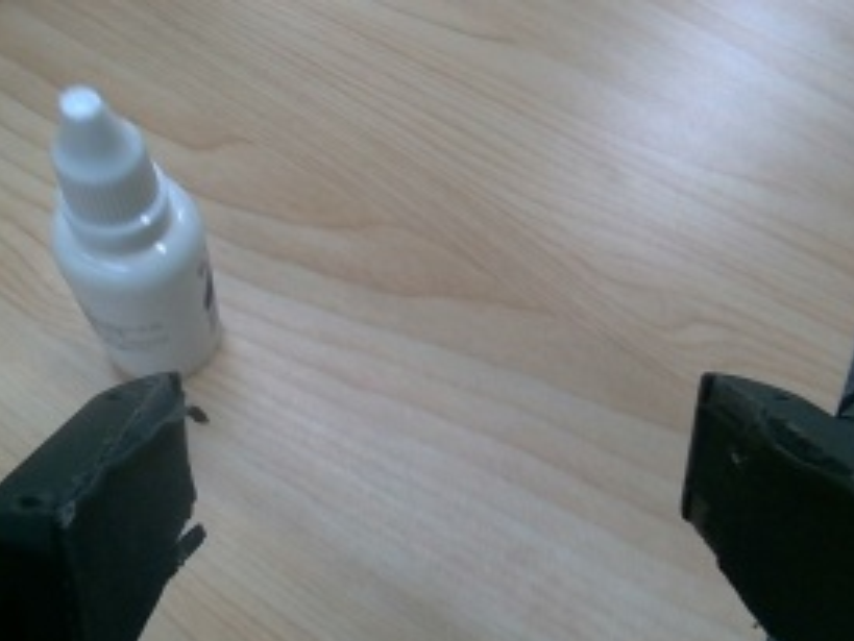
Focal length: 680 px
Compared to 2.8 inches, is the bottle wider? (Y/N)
N.
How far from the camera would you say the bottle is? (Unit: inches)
5.1
